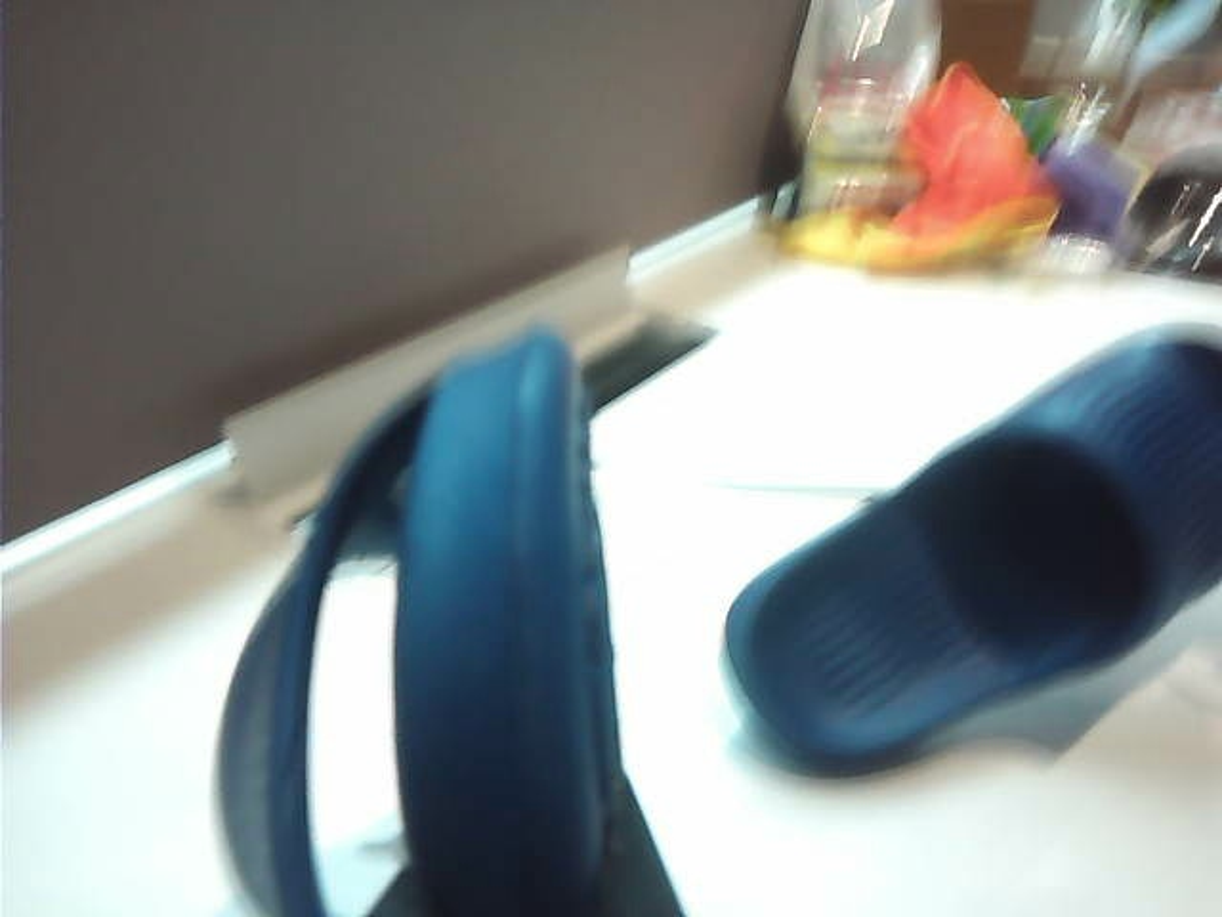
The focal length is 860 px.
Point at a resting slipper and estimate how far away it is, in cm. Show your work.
Location: (1041, 549)
Opposite edges: (939, 459), (1074, 670)
Span in the image = sqrt((1074 - 939)^2 + (670 - 459)^2) = 250 px
True span ≈ 9.7 cm
Depth = focal length * true span / span in the image = 860 * 9.7 / 250 = 33.4 cm
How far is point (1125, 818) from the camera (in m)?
0.32
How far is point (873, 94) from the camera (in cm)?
83.9
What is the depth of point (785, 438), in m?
0.56
